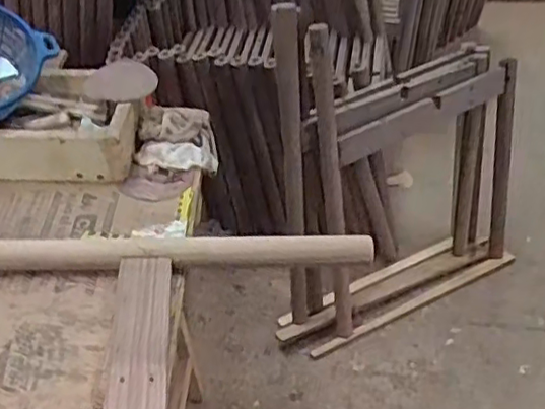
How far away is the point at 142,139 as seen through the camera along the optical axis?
100.6 centimetres

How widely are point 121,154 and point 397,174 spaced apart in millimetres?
1368

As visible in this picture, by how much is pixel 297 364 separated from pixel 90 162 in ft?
3.091

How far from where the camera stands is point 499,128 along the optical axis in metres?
1.780

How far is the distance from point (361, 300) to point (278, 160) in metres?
0.458

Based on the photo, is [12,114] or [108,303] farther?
[12,114]

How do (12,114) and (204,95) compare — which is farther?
(204,95)

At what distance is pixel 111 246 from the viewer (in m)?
0.816

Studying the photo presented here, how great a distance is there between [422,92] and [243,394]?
83.3cm

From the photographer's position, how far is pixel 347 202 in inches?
66.53

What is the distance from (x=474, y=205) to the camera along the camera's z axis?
1.929m

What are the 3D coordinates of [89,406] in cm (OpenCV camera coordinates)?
(-19.6, 21.8, 66.4)

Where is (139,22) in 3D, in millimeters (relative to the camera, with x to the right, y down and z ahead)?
(-339, -459, 1648)

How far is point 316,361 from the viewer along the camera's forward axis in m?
1.686

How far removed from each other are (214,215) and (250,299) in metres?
0.282

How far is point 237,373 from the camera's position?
160.0cm

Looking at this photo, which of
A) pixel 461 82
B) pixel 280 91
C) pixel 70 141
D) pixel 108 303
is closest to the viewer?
pixel 108 303

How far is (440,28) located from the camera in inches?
103.02

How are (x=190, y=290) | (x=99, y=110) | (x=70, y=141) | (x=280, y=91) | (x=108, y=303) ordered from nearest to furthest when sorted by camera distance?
(x=108, y=303), (x=70, y=141), (x=99, y=110), (x=280, y=91), (x=190, y=290)

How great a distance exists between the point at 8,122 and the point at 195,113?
0.951 feet

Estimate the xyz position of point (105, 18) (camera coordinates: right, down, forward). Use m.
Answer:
(-0.407, -0.449, 1.566)

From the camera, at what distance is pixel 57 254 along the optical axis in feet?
2.644

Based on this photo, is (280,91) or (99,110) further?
(280,91)
